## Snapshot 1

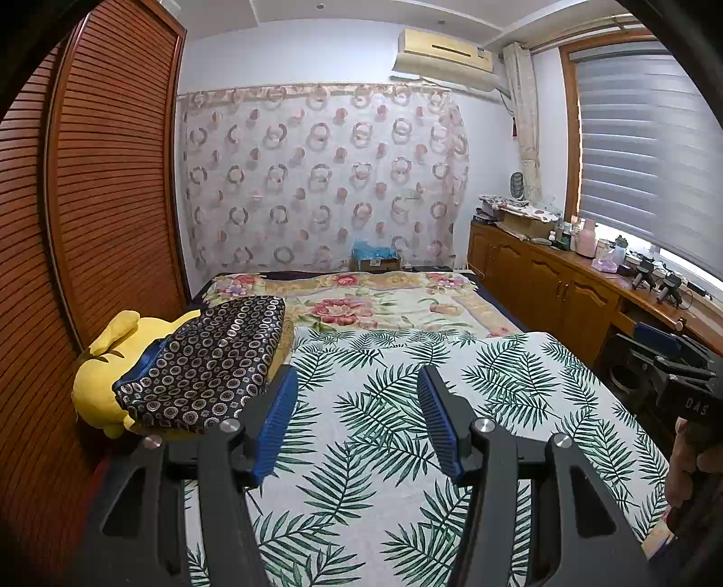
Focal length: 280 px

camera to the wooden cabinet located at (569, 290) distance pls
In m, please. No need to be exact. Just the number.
1.2
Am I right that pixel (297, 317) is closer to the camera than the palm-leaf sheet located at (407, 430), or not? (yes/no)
no
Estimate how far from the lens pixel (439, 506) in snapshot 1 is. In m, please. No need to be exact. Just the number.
0.2
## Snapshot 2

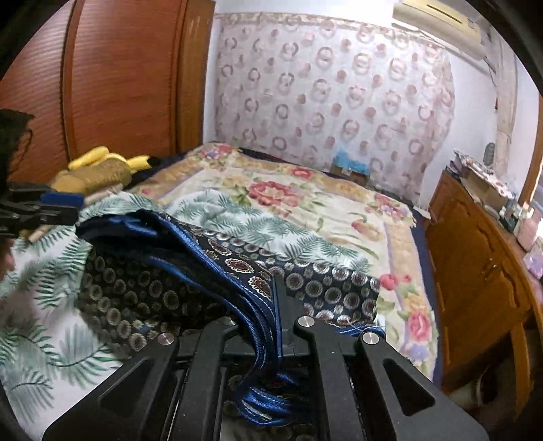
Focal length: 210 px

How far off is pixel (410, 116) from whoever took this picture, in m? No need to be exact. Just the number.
1.2
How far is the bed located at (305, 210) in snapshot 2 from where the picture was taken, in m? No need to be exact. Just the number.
0.9
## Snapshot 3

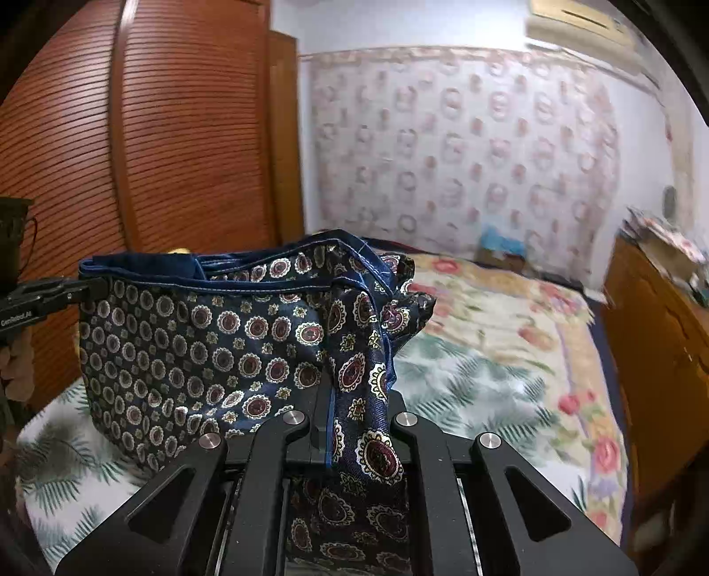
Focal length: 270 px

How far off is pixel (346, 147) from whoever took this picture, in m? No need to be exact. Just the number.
1.8
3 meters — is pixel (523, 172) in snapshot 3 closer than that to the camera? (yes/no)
yes
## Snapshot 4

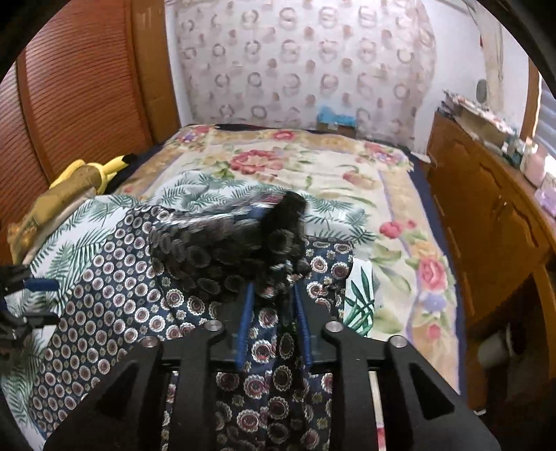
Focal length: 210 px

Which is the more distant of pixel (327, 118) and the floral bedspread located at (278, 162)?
pixel (327, 118)
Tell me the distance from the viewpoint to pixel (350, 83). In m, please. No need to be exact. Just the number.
1.3
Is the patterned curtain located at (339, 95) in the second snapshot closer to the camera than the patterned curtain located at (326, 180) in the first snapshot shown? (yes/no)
yes
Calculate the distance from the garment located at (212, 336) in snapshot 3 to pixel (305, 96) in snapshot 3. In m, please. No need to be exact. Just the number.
2.3
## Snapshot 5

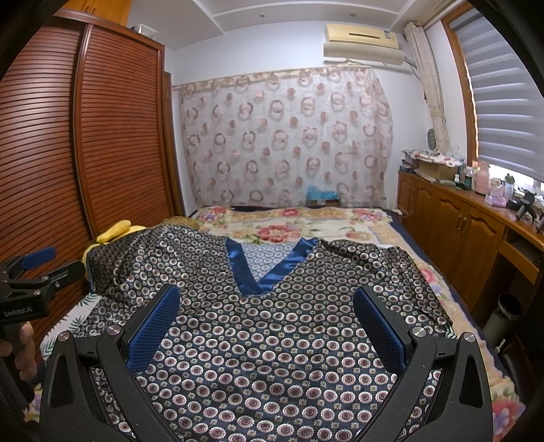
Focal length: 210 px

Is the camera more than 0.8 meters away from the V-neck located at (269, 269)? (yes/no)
no
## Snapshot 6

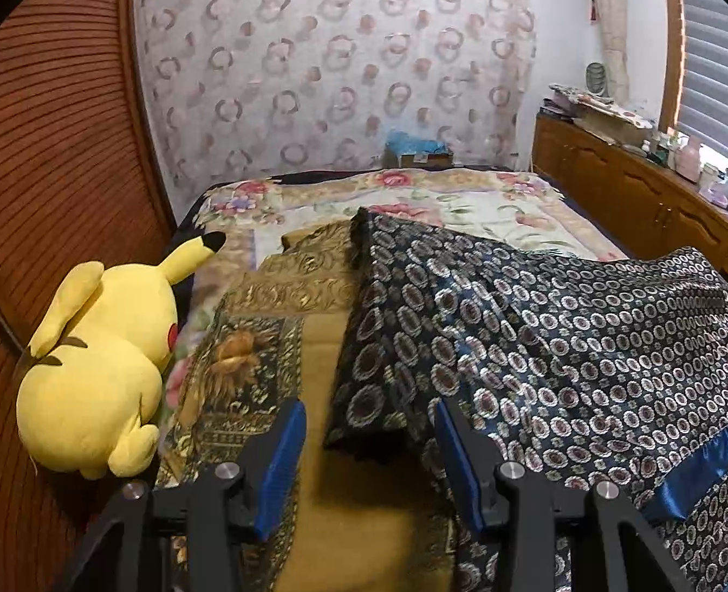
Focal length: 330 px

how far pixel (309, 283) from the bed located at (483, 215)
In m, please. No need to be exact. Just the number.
0.9
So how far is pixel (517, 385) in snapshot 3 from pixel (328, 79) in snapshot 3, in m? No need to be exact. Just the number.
2.2
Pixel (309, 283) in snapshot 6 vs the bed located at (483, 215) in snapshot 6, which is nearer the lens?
pixel (309, 283) in snapshot 6
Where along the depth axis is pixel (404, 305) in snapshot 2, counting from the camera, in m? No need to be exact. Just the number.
0.5
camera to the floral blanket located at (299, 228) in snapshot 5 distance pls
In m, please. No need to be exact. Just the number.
1.3
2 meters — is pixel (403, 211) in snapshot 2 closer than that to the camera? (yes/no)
yes
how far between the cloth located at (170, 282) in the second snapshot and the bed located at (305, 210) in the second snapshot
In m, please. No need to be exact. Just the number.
0.8
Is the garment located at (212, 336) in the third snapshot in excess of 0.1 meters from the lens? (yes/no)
yes
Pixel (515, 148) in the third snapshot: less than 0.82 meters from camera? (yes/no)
no
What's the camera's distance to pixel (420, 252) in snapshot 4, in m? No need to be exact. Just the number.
0.5
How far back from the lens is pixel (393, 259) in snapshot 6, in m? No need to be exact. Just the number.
0.2
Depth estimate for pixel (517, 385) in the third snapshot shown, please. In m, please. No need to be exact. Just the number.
0.6
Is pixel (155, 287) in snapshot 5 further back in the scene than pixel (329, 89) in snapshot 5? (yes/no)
no
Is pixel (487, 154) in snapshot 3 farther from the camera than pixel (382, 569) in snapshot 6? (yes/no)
yes
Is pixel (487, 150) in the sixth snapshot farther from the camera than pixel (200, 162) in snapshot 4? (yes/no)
yes
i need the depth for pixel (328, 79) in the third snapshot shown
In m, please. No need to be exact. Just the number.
1.6
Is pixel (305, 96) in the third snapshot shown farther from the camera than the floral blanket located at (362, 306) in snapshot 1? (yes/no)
yes
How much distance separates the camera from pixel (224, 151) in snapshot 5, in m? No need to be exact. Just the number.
2.1
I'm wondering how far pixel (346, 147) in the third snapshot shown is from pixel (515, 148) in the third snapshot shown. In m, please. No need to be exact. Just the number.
1.2
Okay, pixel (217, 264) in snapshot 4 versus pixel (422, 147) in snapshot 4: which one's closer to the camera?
pixel (217, 264) in snapshot 4
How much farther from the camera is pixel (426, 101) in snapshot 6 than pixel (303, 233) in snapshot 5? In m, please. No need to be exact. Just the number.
0.5
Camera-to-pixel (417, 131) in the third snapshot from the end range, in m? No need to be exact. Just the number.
1.4
